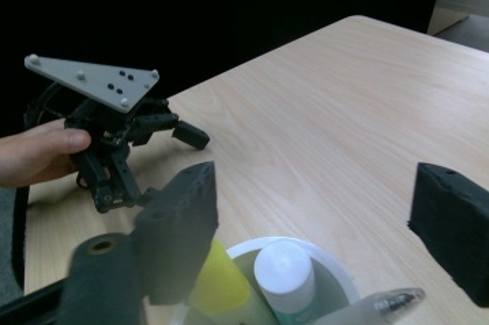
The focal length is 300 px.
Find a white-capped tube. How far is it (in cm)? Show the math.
Position in the image: (285, 271)
Edge pixels: (260, 286), (314, 279)
Size in the image = √((314 - 260)² + (286 - 279)²) = 54 px
Physical size ≈ 2.4 cm
Depth = focal length × physical size / size in the image = 300 × 2.4 / 54 = 13.3 cm
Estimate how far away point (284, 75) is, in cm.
46.0
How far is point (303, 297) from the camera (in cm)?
13.1
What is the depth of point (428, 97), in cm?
36.5
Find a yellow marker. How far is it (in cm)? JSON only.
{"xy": [222, 286], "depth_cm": 12.7}
